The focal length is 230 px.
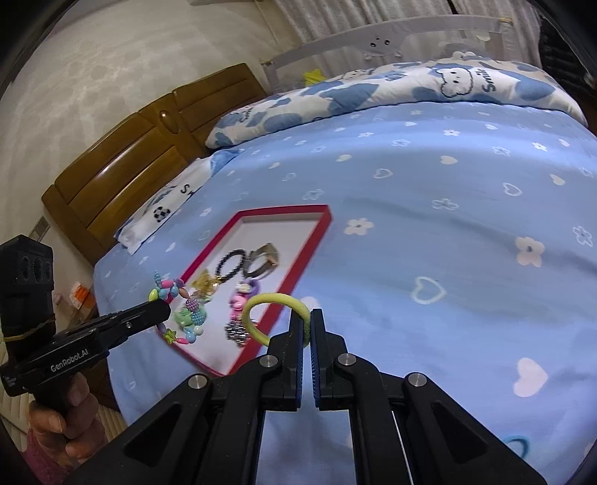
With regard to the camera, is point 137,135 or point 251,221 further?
point 137,135

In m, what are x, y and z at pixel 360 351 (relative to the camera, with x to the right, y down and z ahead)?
(0.054, 0.090, 0.198)

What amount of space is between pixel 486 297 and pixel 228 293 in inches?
13.28

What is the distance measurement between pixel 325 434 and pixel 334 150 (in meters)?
0.612

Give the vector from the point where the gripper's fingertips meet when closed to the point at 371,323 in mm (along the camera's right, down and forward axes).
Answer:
(67, 31, 86)

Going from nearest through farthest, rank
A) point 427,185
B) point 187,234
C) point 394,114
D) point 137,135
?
1. point 427,185
2. point 187,234
3. point 394,114
4. point 137,135

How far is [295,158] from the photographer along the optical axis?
2.095ft

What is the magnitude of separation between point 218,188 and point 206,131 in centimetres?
82.2

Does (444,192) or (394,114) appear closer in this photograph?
(444,192)

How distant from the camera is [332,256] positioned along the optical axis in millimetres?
309

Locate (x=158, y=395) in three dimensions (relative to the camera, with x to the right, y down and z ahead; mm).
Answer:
(-206, 198, 233)

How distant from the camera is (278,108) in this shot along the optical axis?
1.006m

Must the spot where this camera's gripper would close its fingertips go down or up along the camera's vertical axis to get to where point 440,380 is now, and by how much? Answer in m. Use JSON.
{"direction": "down", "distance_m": 0.067}

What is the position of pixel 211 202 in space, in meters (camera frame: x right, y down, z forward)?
(-0.294, -0.171, 0.684)

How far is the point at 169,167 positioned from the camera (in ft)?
3.657

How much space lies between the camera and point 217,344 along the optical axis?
0.268 metres

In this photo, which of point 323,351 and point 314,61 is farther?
point 314,61

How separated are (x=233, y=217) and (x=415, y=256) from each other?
357 mm

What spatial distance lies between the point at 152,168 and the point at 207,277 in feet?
3.692

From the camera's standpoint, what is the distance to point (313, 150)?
63.2cm

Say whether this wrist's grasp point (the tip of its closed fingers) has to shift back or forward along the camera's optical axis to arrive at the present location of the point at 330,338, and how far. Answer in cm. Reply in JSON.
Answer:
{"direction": "back", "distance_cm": 3.4}

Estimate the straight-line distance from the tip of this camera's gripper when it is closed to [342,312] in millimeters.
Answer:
120

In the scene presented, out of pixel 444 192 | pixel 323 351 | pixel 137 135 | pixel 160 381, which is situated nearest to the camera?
pixel 323 351

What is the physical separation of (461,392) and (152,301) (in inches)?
10.22

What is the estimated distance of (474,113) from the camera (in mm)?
465

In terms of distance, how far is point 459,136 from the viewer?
1.305ft

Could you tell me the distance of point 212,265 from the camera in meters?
0.408
